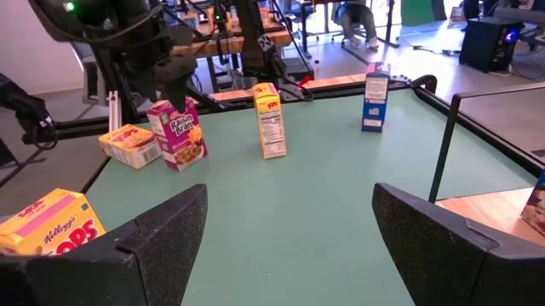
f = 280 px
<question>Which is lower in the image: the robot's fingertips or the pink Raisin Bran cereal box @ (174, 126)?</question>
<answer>the robot's fingertips</answer>
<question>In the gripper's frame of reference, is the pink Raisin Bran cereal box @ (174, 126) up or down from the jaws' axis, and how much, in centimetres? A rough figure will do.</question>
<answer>down 7</answer>
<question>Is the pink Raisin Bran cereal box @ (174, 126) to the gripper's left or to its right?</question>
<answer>left</answer>
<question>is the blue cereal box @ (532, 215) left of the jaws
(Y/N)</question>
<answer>N</answer>
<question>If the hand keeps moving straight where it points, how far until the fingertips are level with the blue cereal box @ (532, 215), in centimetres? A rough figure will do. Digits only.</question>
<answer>15</answer>
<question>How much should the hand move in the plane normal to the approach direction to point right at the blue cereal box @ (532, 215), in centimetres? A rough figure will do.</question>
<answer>right 26; down 11</answer>
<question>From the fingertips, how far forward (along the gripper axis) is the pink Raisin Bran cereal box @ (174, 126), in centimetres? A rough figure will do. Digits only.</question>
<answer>37</answer>
